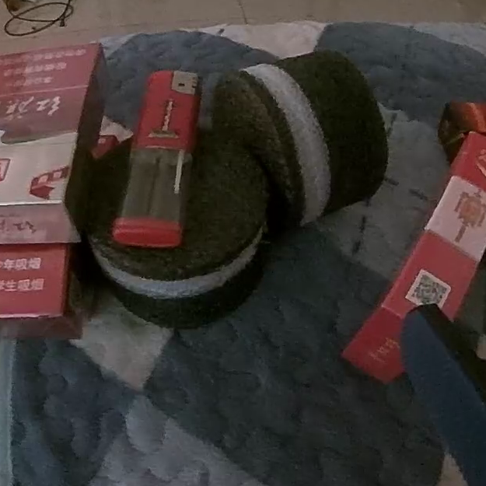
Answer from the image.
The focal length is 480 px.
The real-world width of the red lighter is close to two centimetres.
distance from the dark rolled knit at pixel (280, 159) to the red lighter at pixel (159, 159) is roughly four centimetres
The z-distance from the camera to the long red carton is fourteen centimetres.
